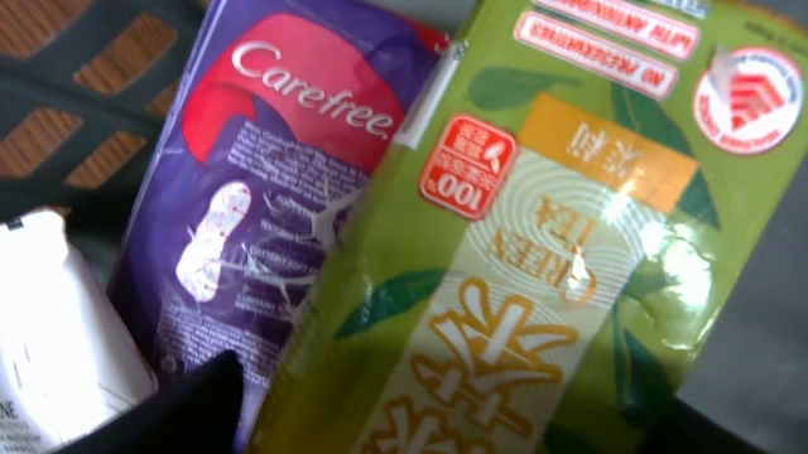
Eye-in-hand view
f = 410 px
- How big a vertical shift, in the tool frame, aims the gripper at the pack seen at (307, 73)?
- up by 0.06 metres
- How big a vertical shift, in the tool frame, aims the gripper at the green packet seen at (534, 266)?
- up by 0.04 metres
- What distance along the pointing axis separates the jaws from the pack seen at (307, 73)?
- 0.03 metres
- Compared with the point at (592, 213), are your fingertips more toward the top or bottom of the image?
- bottom
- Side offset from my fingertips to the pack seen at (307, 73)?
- left by 0.02 metres
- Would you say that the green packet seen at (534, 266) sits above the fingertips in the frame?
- yes
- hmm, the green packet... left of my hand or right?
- right
